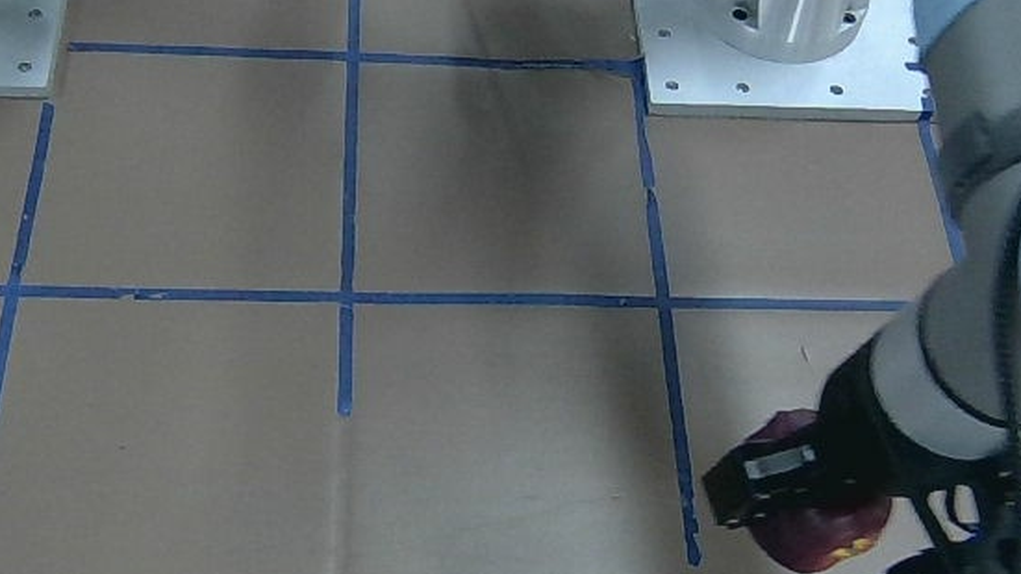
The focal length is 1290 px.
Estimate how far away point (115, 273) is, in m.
0.975
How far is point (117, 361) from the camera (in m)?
0.936
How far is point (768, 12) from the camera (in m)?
1.066
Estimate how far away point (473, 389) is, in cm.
93.9
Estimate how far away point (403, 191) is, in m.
1.021
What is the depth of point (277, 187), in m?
1.016
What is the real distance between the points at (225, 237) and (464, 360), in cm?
21.1
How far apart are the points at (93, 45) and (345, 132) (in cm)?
23.5
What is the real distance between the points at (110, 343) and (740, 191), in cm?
50.7
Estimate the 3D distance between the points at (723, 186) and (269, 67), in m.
0.390
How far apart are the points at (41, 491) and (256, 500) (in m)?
0.146
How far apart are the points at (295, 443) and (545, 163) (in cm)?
32.2
